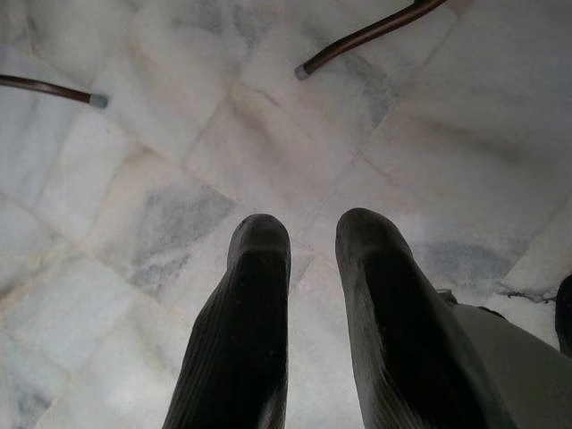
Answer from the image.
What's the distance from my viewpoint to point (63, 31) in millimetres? 805 millimetres
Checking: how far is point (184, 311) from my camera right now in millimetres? 688 millimetres
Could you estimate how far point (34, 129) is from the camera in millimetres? 787 millimetres
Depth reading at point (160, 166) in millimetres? 708 millimetres
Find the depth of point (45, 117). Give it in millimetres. 784 millimetres
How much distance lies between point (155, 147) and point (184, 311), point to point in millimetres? 321 millimetres
